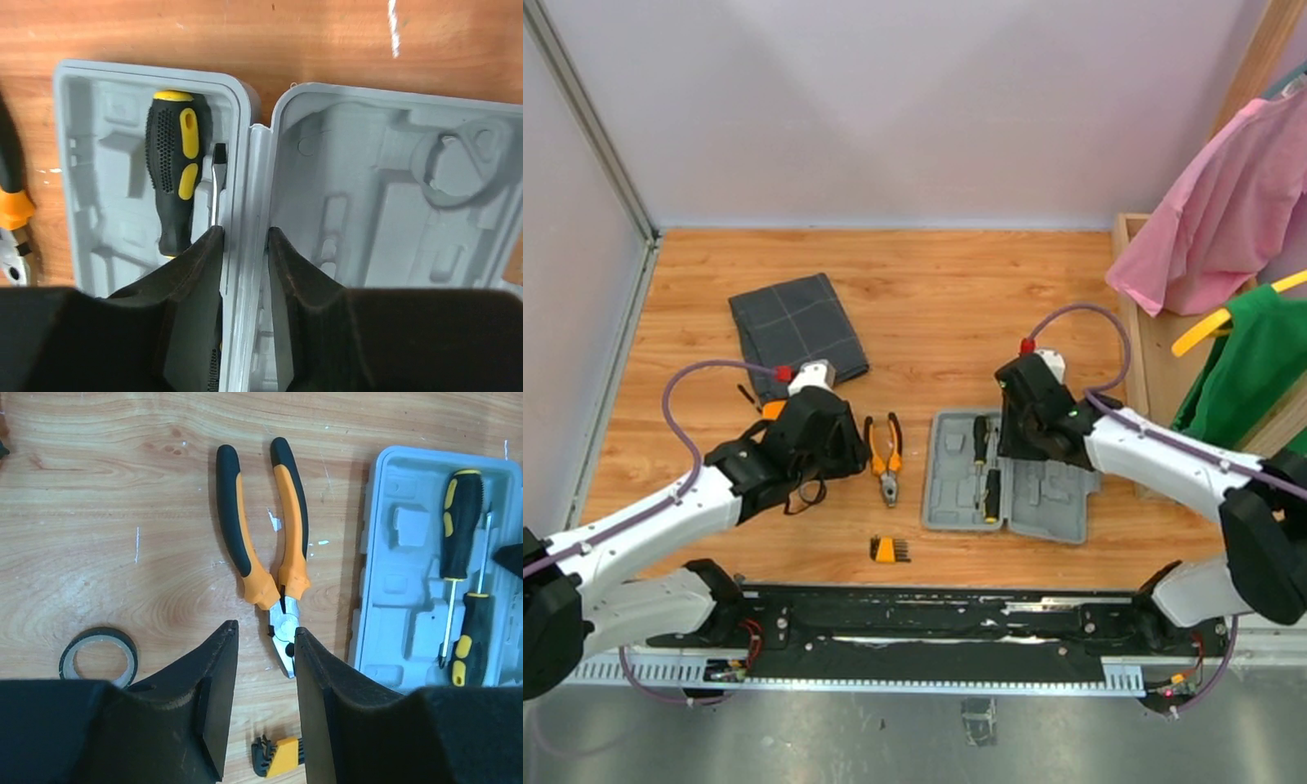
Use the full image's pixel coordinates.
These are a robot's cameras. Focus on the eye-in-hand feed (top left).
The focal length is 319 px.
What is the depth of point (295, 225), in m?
0.180
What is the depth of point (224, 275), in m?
0.154
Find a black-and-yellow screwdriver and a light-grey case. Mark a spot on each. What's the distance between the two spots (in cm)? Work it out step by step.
Black-and-yellow screwdriver: at (175, 180), depth ≈ 15.8 cm
Light-grey case: at (367, 180), depth ≈ 16.5 cm
Difference in the image plane ≈ 9.8 cm
Depth difference = 16.5 - 15.8 = 0.7 cm
Distance = √(difference in the image plane² + depth difference²) = √(9.8² + 0.7²) = 9.8 cm
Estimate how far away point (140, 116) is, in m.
0.180
